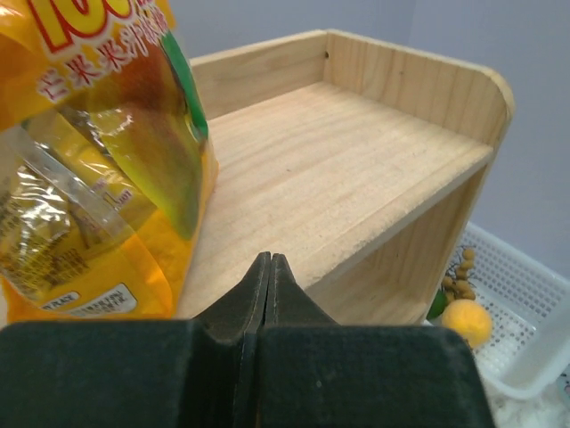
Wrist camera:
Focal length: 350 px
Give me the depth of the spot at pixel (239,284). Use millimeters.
107 mm.
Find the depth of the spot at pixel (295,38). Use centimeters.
33.5 cm.
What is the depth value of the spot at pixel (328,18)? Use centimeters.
48.7 cm.
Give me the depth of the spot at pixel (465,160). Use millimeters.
268 mm.
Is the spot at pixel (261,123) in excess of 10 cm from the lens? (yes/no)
Yes.
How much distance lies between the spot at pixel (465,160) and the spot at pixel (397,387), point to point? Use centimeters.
27.7 cm.
